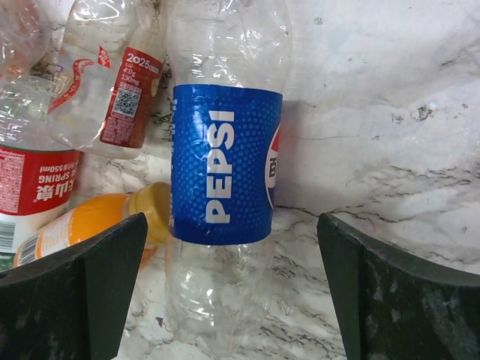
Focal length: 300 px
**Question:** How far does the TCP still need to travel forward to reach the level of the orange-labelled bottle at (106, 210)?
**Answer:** 2.7 centimeters

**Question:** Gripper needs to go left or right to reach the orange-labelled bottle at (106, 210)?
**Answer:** Left

